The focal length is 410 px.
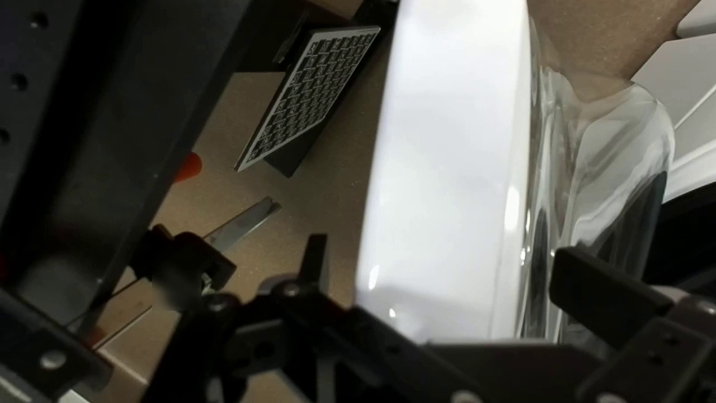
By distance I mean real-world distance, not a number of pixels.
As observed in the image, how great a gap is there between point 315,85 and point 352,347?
0.490 m

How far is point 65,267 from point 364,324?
0.159 metres

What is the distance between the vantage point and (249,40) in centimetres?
14.7

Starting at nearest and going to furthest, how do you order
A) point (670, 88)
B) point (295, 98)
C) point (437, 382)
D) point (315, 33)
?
point (437, 382), point (315, 33), point (295, 98), point (670, 88)

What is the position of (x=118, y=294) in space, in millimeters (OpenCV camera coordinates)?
(-118, 45, 200)

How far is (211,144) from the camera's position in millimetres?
871

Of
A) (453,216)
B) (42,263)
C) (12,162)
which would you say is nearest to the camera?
(453,216)

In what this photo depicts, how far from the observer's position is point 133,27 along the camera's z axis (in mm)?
142

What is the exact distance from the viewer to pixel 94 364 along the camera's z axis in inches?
6.47

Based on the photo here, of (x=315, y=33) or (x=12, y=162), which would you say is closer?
(x=12, y=162)

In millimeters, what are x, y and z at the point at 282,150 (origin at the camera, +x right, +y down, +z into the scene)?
(-147, -98, 764)

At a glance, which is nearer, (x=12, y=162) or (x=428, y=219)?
(x=428, y=219)

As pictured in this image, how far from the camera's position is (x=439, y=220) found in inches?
5.27

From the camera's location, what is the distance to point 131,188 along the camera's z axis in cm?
16.4

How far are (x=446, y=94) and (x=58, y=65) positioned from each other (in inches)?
5.22

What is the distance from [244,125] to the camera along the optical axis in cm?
84.5

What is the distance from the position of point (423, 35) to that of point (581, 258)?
95 mm

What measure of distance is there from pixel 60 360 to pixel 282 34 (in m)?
0.302

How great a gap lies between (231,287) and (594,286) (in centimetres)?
94.3

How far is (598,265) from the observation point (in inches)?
5.23

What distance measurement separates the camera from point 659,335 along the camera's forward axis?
0.299ft

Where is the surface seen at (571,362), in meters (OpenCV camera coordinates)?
(0.047, 0.035, 0.091)

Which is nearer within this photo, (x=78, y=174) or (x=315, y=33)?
(x=78, y=174)
